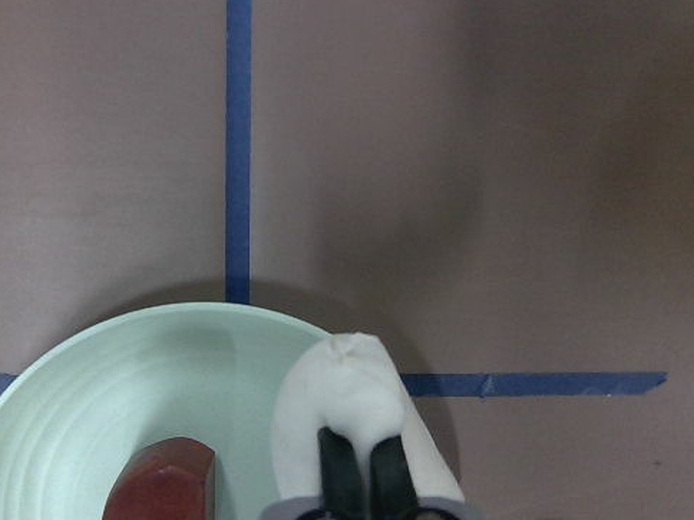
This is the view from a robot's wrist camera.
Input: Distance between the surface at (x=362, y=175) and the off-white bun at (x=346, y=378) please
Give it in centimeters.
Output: 12.1
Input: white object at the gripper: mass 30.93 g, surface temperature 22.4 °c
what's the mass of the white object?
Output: 30.93 g
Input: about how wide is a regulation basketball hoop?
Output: about 18 inches (46 cm) across
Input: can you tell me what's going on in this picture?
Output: a gripper with dark fingers is at a soft-looking white object by the edge of a pale green dish with a reddish-brown block in it, on a brownish surface marked with blue tape.
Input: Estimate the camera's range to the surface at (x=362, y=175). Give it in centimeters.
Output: 27.4
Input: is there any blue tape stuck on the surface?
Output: yes, there are strips of blue tape on it.
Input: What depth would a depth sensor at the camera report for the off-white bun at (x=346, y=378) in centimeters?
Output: 17.2
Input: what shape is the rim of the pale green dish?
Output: round, like a circle
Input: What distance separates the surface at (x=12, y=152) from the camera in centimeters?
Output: 25.8
